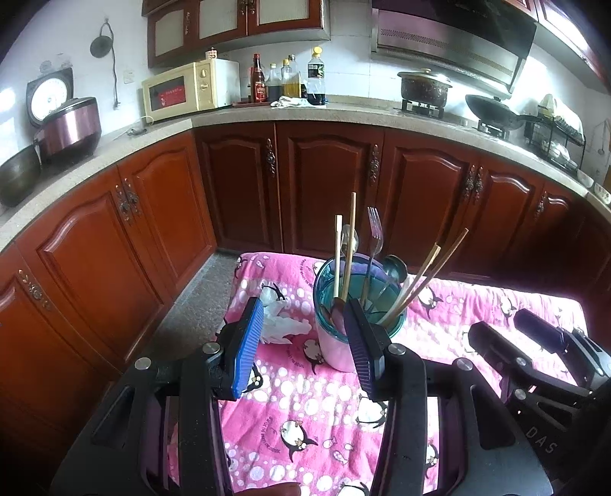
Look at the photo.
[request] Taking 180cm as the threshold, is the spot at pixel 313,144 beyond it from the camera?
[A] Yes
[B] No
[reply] B
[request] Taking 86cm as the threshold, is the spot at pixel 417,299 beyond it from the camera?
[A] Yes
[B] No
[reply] B
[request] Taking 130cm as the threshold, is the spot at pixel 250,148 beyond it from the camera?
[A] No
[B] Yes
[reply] A
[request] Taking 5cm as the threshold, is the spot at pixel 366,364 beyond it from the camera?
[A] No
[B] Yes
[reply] B
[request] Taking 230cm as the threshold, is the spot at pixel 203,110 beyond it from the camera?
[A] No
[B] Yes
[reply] A
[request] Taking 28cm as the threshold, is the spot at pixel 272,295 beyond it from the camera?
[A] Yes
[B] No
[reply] A
